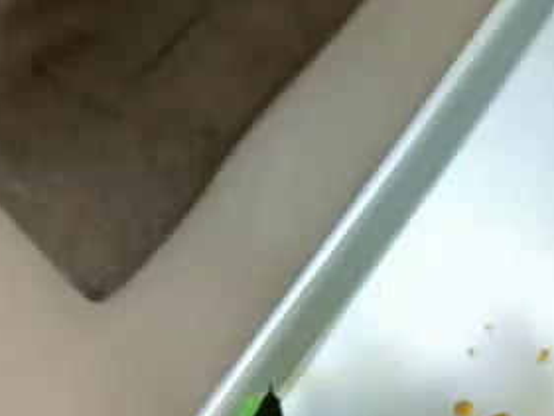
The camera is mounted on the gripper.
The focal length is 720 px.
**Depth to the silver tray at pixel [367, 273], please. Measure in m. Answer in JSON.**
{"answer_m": 0.243}

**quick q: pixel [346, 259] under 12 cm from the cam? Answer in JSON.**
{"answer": false}

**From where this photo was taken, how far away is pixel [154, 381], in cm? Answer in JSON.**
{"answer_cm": 24.6}

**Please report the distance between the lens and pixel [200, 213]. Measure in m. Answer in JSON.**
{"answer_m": 0.252}

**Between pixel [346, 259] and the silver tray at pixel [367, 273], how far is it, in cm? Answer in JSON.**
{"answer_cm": 1.7}

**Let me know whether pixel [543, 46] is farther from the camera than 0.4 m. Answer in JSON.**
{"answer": false}

